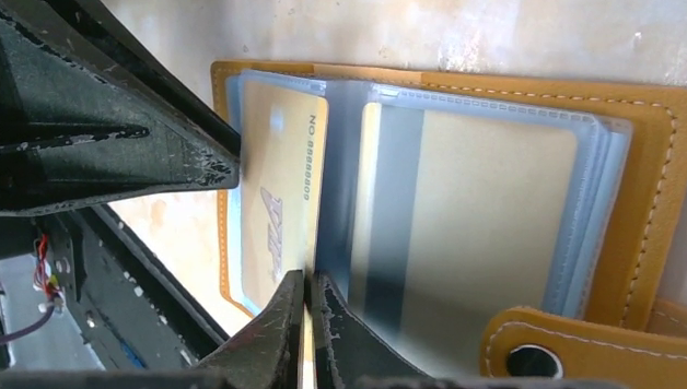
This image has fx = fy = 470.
[INFO] farthest of point [556, 262] and point [379, 227]: Point [379, 227]
[INFO] viewer distance to point [146, 32]: 9 inches
[INFO] point [44, 196] range from camera: 6 inches
[INFO] d(point [44, 196], point [427, 173]): 5 inches
[INFO] point [442, 246] depth value: 5 inches
[INFO] point [427, 173] range from camera: 5 inches
